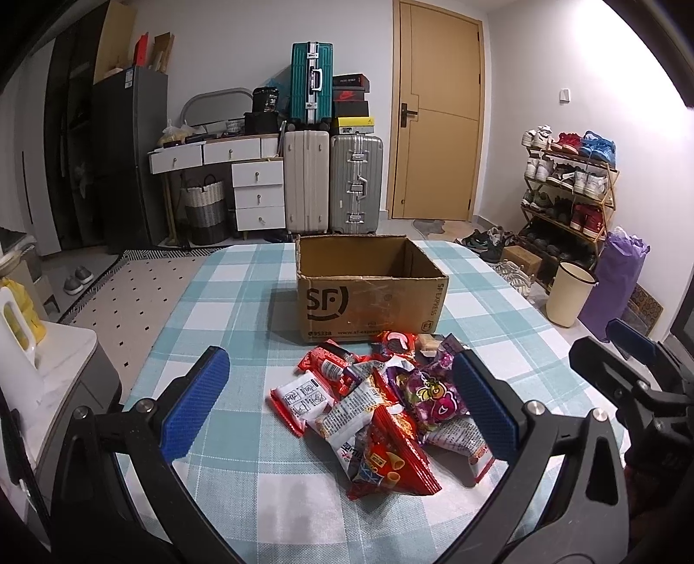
Can the hand, opened 0.33 m, get around the square cardboard box?
Answer: Yep
Need to know the nearer one: the square cardboard box or the checked tabletop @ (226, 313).
Answer: square cardboard box
